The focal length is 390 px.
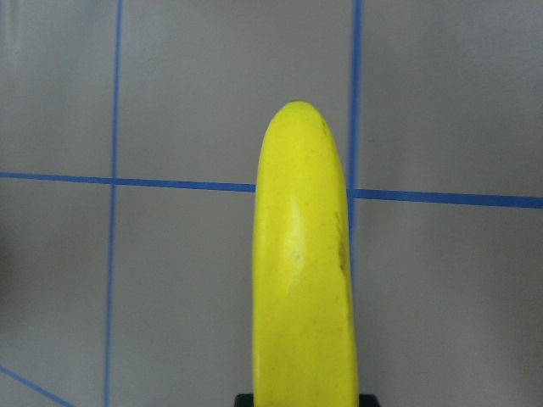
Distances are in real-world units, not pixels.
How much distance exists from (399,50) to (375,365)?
320mm

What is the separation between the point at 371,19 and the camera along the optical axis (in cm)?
39.1

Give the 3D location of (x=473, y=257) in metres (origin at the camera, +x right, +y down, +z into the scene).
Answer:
(0.185, 0.051, 0.358)

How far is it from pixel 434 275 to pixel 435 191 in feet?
0.27

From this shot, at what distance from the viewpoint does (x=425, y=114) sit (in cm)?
37.0

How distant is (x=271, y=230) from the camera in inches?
5.14

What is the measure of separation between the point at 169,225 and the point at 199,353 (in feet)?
0.59

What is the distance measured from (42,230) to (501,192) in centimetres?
71.6

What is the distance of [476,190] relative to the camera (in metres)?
0.35

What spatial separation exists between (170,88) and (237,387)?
1.344ft

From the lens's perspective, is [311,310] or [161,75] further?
[161,75]

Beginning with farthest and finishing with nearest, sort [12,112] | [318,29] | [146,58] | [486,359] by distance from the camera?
1. [12,112]
2. [146,58]
3. [318,29]
4. [486,359]

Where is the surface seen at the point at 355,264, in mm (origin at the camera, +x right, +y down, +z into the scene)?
(88, 67, 414)

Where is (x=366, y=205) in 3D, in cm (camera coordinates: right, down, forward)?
(9.8, 0.4, 40.6)

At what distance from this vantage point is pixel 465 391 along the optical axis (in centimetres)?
36.6

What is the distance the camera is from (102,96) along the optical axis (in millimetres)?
628

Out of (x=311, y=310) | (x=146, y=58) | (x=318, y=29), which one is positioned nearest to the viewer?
(x=311, y=310)

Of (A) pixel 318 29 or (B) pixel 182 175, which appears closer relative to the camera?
(A) pixel 318 29

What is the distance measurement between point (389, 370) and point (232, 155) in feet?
1.00

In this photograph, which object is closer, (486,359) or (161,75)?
(486,359)

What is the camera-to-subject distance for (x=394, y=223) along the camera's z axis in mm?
392

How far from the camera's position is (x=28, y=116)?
747 millimetres

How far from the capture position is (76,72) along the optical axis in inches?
25.97
